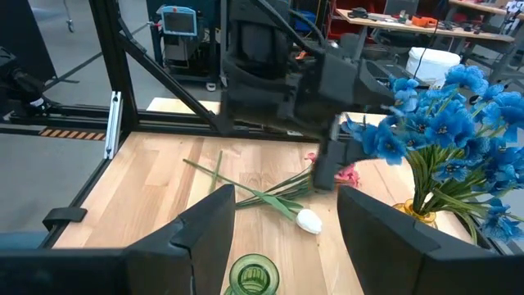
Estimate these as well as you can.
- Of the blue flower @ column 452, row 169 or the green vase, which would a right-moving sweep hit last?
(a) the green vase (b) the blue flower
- b
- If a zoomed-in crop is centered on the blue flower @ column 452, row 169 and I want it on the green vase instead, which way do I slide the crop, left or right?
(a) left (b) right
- a
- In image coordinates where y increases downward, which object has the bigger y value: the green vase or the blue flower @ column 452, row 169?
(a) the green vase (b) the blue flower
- a
